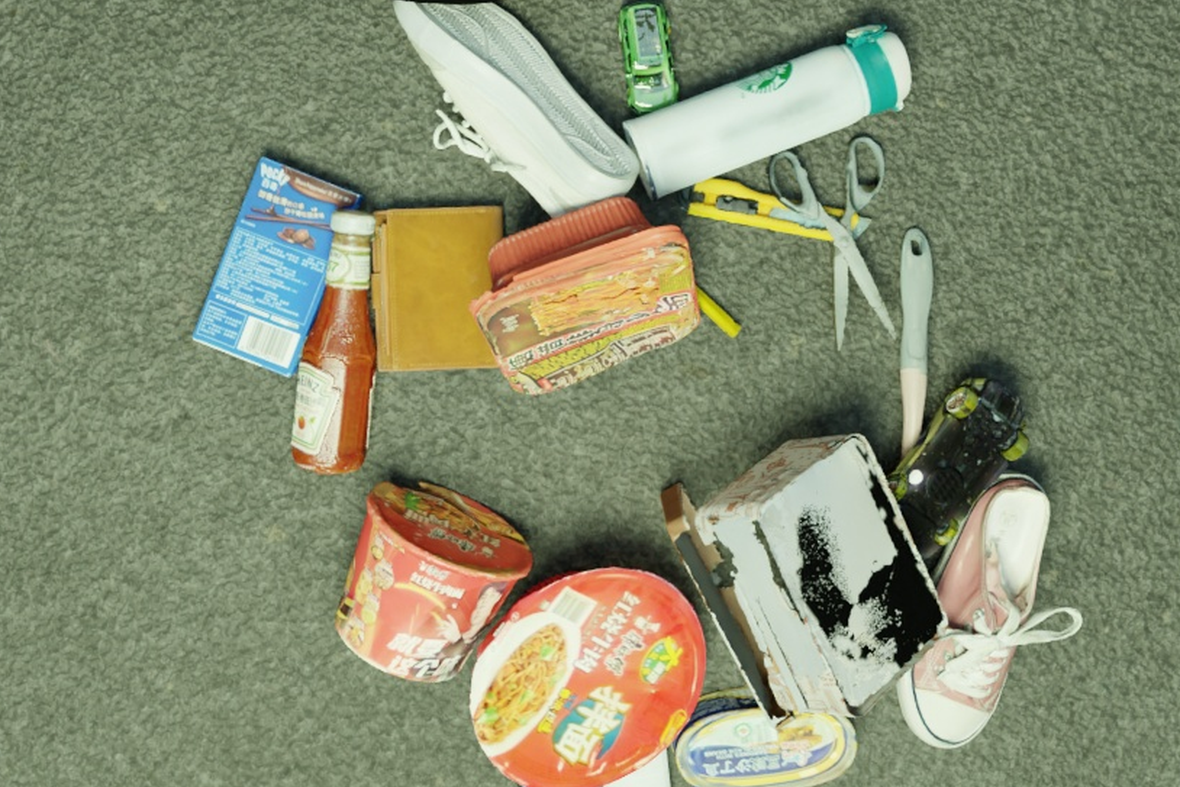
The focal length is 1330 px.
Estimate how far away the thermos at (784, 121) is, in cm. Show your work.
Opposite edges: (637, 157), (908, 57)
Physical span across the line of sight ≈ 22.6 cm
Span in pixels = √((908 − 637)² + (157 − 57)²) = 289 px
Distance from the camera = focal length × physical span / span in pixels = 1330 × 22.6 / 289 = 104.0 cm
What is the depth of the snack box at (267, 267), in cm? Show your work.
Opposite edges: (310, 174), (239, 358)
Physical span across the line of sight ≈ 15.8 cm
Span in pixels = √((310 − 239)² + (358 − 174)²) = 197 px
Distance from the camera = focal length × physical span / span in pixels = 1330 × 15.8 / 197 = 106.7 cm
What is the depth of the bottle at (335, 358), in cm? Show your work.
Opposite edges: (353, 210), (323, 473)
Physical span across the line of sight ≈ 20.9 cm
Span in pixels = √((353 − 323)² + (473 − 210)²) = 265 px
Distance from the camera = focal length × physical span / span in pixels = 1330 × 20.9 / 265 = 104.9 cm
